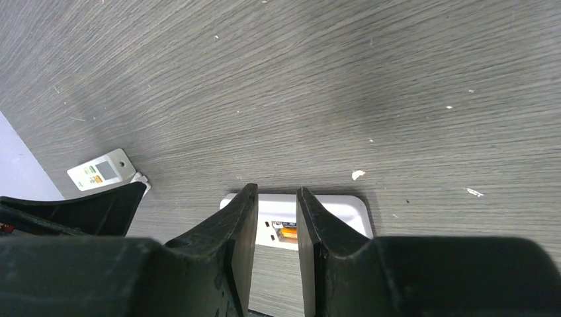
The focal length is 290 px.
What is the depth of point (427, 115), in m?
0.150
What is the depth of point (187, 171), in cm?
28.7
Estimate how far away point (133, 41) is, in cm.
23.5
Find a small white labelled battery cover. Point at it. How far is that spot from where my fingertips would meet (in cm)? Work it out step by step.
Where the fingertips would meet: at (276, 192), depth ≈ 14.9 cm
Small white labelled battery cover: at (108, 170), depth ≈ 33.3 cm
Forward = object depth - fingertip depth = 33.3 - 14.9 = 18.4 cm
Right of the fingertips ≈ -20.1 cm
Down from the fingertips ≈ -0.5 cm
Straight-line distance = √(forward² + right² + down²) = √(18.4² + (-20.1)² + (-0.5)²) = 27.3 cm
